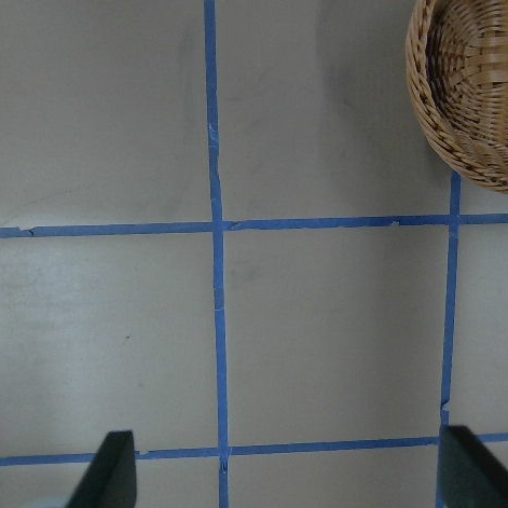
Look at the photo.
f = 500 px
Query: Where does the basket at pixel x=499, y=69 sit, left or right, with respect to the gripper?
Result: right
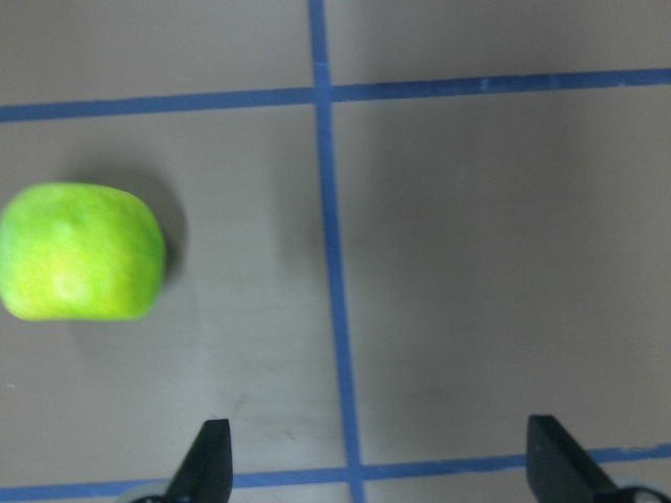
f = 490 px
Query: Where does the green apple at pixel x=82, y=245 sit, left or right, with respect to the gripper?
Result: left
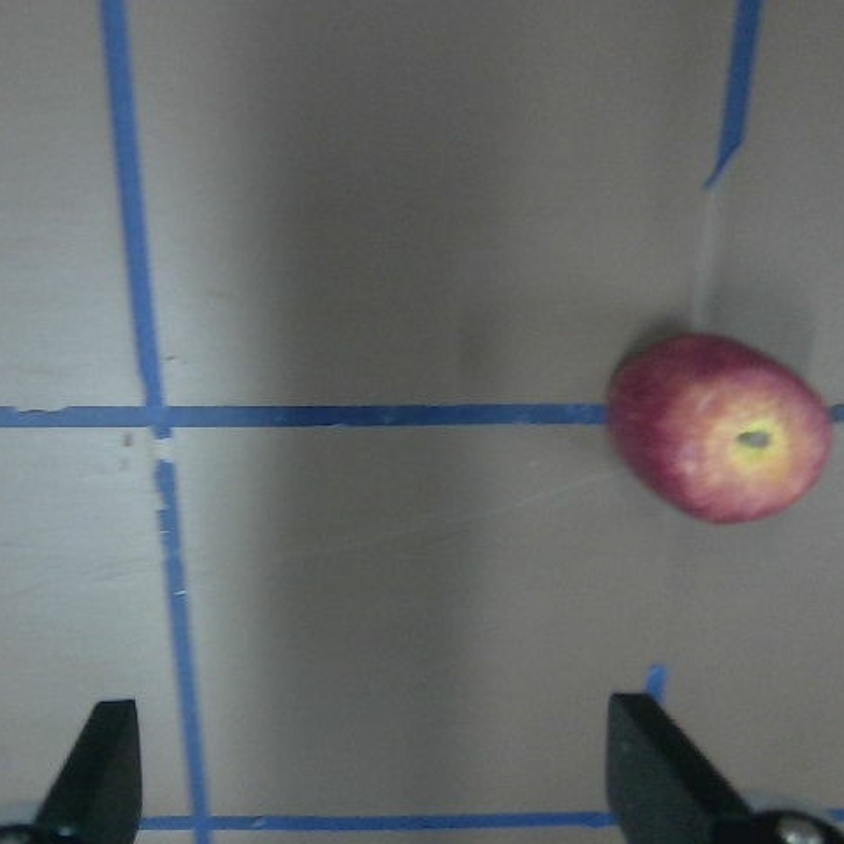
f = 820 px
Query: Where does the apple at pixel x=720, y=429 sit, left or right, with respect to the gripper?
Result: right
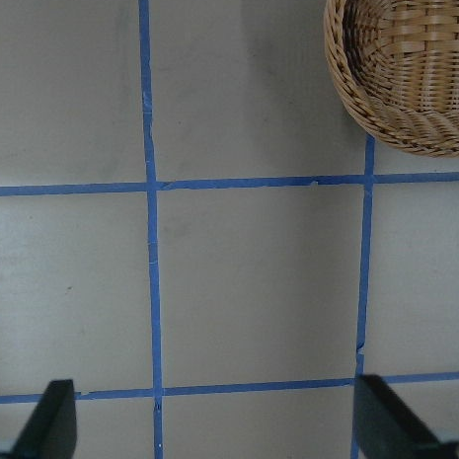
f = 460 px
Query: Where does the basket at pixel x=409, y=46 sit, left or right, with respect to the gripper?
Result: right
